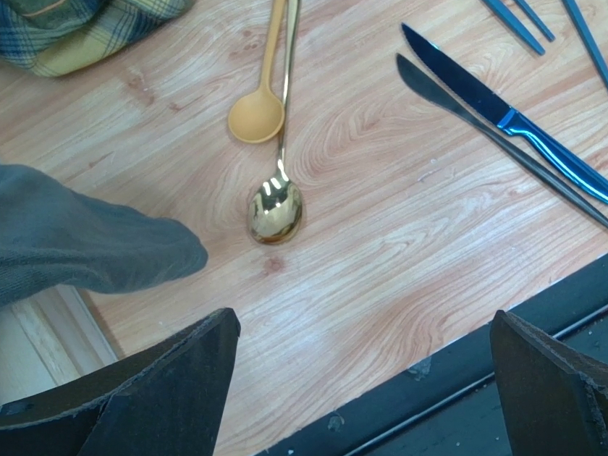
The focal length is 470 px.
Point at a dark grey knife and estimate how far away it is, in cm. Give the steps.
Pixel: (422, 85)
Opposite edges: (396, 64), (596, 221)
Span in the image = sqrt((596 - 396)**2 + (221 - 64)**2) = 254 px
Actual span ~ 19.1 cm
Distance = focal length * actual span / span in the image = 470 * 19.1 / 254 = 35.3 cm
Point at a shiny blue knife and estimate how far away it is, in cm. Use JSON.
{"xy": [461, 81], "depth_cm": 35.1}
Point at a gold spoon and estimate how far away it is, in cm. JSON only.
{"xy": [274, 204], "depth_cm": 32.5}
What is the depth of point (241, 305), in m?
0.352
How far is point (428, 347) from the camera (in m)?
0.351
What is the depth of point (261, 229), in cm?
32.6
